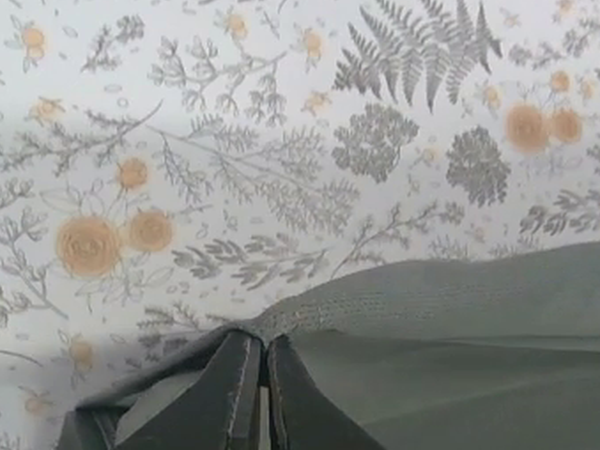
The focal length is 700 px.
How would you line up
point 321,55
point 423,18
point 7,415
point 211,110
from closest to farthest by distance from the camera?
point 7,415 < point 211,110 < point 321,55 < point 423,18

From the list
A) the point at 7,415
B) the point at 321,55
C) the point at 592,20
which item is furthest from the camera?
the point at 592,20

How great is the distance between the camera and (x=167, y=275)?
451mm

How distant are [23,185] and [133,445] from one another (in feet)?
1.25

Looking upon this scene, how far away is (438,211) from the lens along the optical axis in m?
0.53

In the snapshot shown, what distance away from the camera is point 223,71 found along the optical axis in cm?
48.8

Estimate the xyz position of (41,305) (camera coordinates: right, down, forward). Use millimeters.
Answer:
(-160, 50, 419)

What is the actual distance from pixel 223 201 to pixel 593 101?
1.118ft

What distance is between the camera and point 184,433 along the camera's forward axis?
0.284 feet

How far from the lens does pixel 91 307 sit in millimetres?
429

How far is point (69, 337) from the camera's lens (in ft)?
1.38

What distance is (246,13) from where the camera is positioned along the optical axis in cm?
50.1

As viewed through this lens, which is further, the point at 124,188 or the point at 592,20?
the point at 592,20

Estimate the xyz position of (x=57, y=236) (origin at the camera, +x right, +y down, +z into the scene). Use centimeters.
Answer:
(-15.2, 0.7, 42.9)

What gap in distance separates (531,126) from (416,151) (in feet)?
0.37

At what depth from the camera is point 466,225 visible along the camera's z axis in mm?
540

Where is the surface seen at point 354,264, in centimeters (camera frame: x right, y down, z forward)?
(3.9, 2.9, 50.1)

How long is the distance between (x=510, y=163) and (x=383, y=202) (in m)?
0.12

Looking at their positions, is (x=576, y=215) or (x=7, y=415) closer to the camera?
(x=7, y=415)

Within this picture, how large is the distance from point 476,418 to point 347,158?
31.9 centimetres

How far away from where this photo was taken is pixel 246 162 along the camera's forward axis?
483mm

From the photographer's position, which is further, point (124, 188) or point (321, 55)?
point (321, 55)

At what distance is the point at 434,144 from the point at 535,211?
0.338 feet
